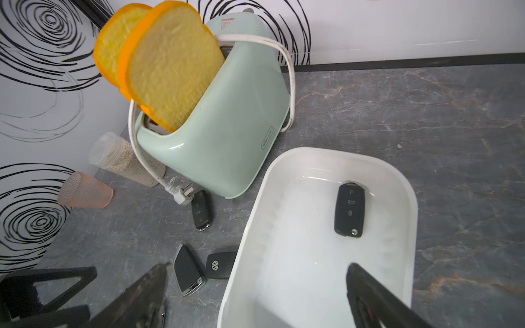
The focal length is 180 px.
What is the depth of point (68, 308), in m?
0.17
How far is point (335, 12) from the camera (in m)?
0.33
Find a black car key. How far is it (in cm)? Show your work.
Location: (349, 220)
Opposite edges: (347, 235), (352, 182)
Size in pixels = √((352 - 347)² + (235 - 182)²) = 53 px
Actual size ≈ 6.6 cm
Distance = focal length · actual size / size in pixels = 180 · 6.6 / 53 = 22.4 cm
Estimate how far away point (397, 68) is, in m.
0.32
